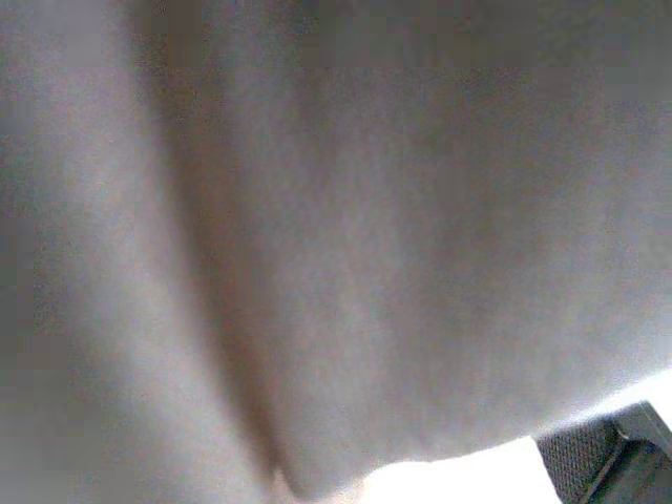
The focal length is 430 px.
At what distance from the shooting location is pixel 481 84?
3.02 inches

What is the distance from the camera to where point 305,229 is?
0.103 metres

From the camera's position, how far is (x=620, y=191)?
0.066 meters

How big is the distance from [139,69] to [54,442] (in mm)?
92

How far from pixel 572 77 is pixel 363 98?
44 mm

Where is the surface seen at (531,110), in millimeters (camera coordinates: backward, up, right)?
(-74, 24, 34)

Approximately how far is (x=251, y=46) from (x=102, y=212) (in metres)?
0.049

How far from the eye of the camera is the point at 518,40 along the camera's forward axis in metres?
0.064

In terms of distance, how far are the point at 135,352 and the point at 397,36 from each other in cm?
8.1

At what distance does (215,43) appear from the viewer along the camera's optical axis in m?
0.096

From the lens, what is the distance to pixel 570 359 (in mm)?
70

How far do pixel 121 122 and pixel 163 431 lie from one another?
0.267 feet

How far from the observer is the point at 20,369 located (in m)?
0.080

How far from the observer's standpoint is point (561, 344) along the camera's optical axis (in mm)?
73

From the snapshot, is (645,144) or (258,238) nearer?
(645,144)

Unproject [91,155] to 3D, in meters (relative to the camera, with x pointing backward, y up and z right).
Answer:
(-0.085, 0.019, -0.050)

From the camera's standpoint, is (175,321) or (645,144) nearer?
(645,144)

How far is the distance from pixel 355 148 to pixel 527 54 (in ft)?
0.141

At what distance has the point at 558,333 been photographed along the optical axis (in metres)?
0.075

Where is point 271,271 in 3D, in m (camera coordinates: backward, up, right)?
(-0.101, -0.006, -0.016)
